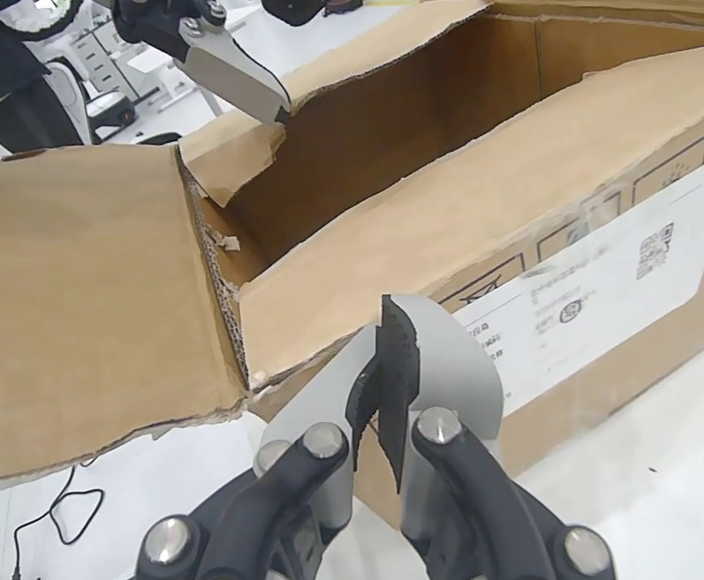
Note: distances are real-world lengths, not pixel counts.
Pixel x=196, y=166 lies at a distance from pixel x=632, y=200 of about 223 millimeters.
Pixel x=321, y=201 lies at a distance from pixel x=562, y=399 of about 226 millimeters.
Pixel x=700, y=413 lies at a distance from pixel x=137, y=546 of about 1237 millimeters.
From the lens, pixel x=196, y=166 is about 255 millimeters away.
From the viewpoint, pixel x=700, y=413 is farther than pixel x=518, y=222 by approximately 64 millimeters.
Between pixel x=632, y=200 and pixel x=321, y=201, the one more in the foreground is pixel x=632, y=200.
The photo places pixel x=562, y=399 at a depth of 191 millimeters.
